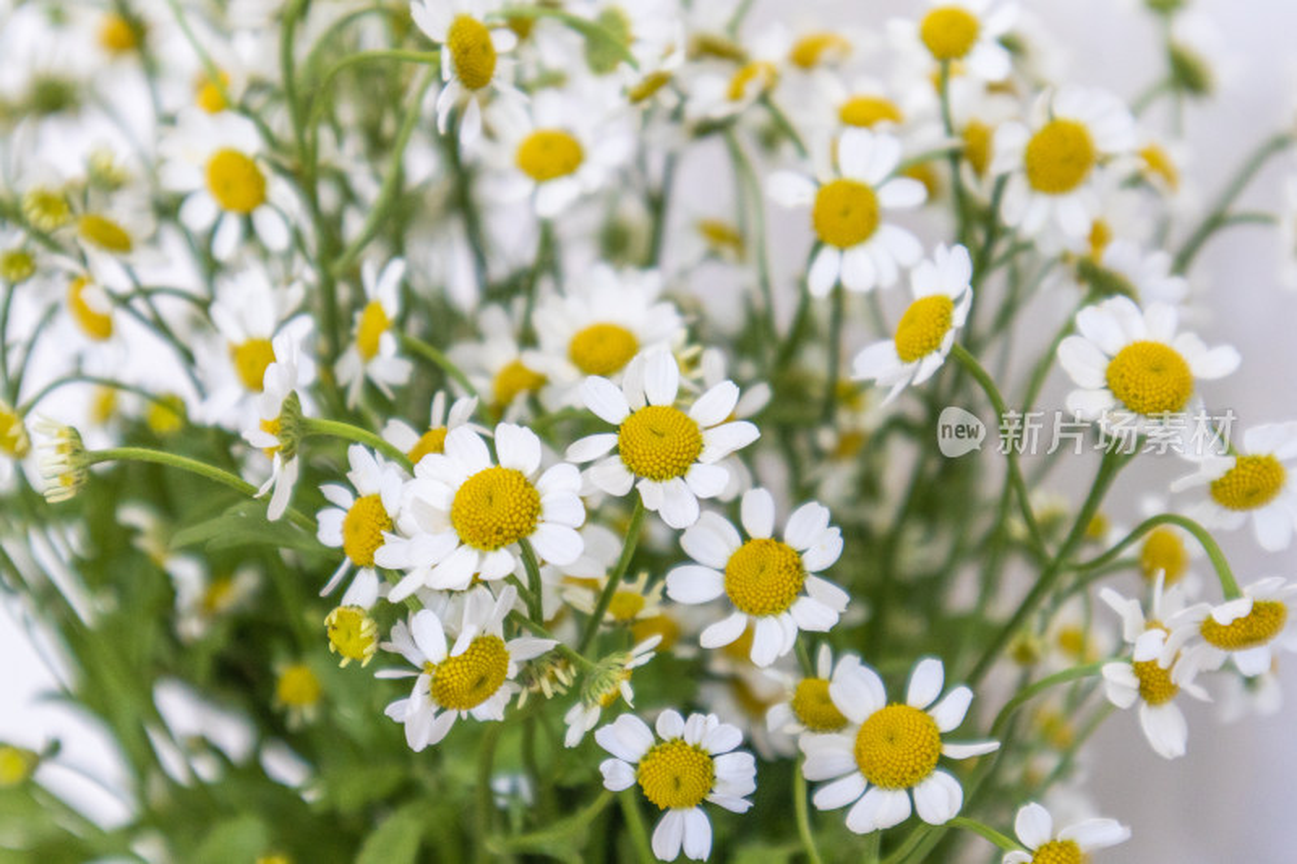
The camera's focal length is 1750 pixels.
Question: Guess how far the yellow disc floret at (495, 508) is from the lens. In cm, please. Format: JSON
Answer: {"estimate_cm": 17.1}

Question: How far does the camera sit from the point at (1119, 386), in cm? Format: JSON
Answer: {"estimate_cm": 18.9}

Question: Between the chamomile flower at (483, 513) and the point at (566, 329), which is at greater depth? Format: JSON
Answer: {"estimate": "point at (566, 329)"}

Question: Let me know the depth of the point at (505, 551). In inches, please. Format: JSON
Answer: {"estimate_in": 6.7}

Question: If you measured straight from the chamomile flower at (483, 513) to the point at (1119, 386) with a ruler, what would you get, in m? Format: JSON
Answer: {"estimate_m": 0.071}

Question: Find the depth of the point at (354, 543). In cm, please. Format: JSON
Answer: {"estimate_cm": 17.9}

